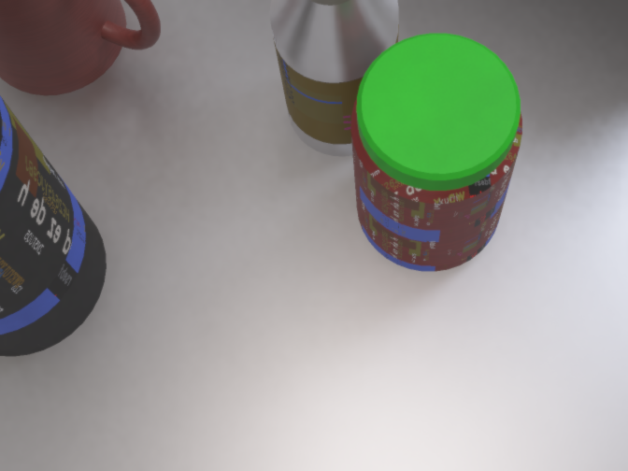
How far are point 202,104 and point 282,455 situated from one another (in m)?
0.190

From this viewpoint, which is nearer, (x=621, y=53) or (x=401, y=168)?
(x=401, y=168)

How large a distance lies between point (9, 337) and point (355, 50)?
206 mm

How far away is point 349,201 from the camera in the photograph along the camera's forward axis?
1.791 ft

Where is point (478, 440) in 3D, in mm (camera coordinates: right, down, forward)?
(77, 96, 501)

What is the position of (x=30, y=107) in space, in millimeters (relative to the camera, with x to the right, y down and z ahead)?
(-151, -68, 576)

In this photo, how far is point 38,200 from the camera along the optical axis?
438 millimetres

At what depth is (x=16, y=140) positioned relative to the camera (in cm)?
41.3

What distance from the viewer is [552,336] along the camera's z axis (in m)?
0.516

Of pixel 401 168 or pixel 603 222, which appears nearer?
pixel 401 168

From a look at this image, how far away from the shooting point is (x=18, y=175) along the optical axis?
414 millimetres

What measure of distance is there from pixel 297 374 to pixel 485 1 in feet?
0.745

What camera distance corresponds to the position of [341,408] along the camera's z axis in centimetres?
51.1

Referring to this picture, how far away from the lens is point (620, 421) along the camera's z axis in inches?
19.68

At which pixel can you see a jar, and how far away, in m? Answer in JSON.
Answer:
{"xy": [434, 149], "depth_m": 0.425}

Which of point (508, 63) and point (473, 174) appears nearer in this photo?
point (473, 174)

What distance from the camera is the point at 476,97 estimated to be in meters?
0.431
